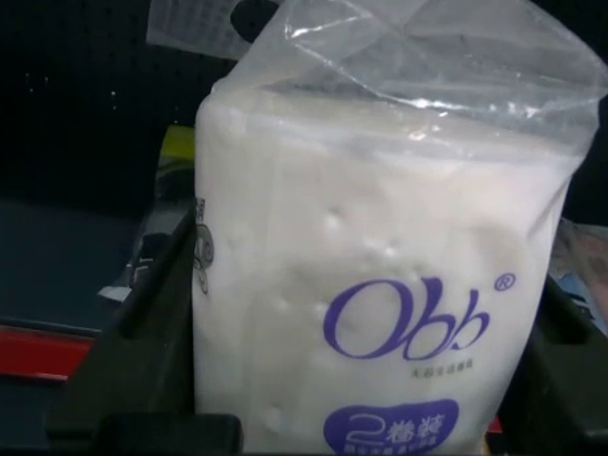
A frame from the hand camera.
How much distance separates the camera from point (x=4, y=221)? about 16.0 in
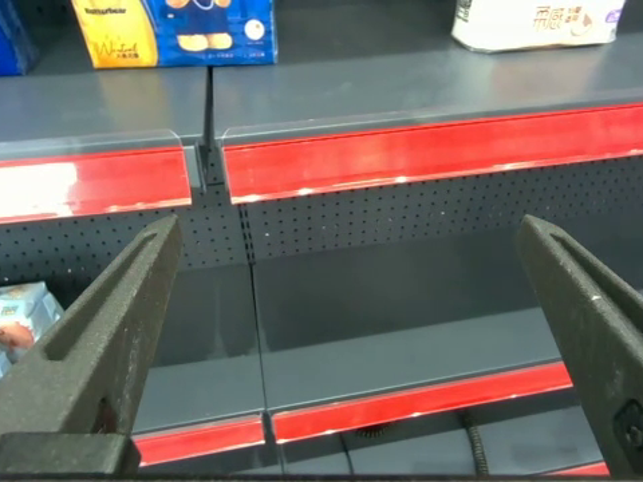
How much distance separates the camera from the bear-printed tissue pack seen at (x=181, y=31)? about 14.6 in
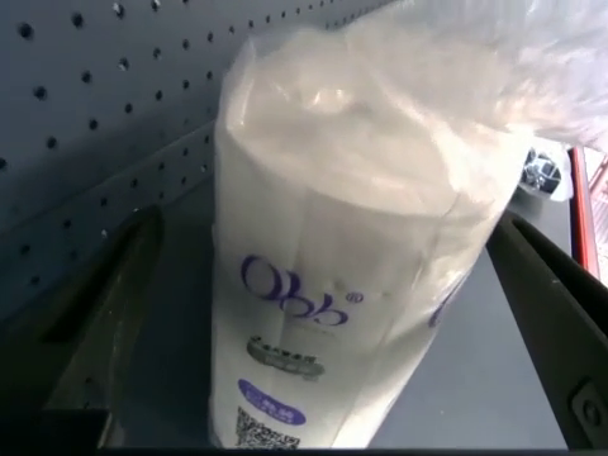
How much distance separates the camera from the shelved roll pack seen at (x=319, y=291)? about 3.7 in
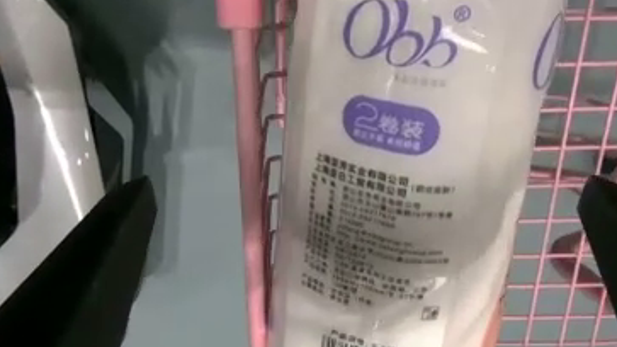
How much distance separates the camera from point (x=391, y=45)? about 5.3 in
